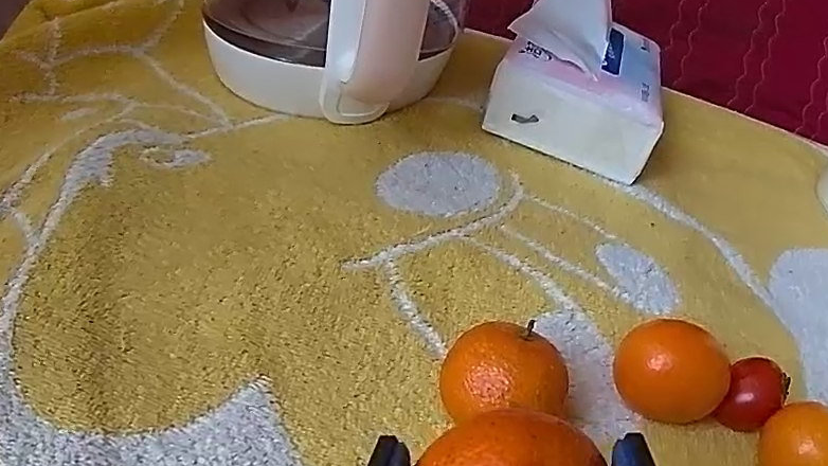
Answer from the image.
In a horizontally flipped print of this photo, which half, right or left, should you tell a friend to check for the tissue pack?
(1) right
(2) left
2
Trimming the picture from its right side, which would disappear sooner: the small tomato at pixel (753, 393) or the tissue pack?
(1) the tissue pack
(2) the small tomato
2
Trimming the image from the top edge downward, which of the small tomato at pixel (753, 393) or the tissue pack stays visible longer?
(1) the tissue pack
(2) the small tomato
2
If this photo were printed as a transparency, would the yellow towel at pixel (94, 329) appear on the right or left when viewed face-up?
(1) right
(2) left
2
